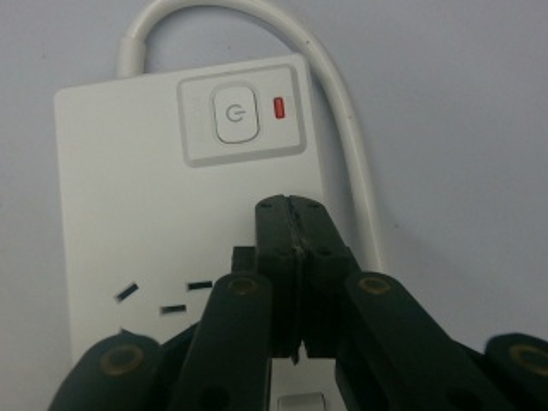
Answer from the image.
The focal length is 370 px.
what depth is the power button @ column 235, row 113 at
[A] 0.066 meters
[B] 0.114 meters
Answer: [B] 0.114 meters
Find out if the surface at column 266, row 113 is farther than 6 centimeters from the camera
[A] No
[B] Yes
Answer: [B] Yes
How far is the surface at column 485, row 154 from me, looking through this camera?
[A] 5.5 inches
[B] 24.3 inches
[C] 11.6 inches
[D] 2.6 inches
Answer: [A] 5.5 inches
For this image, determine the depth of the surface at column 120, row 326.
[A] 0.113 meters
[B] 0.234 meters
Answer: [A] 0.113 meters
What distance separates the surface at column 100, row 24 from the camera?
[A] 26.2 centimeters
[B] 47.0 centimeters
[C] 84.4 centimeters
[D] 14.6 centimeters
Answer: [D] 14.6 centimeters
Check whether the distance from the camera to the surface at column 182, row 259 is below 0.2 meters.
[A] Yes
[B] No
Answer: [A] Yes
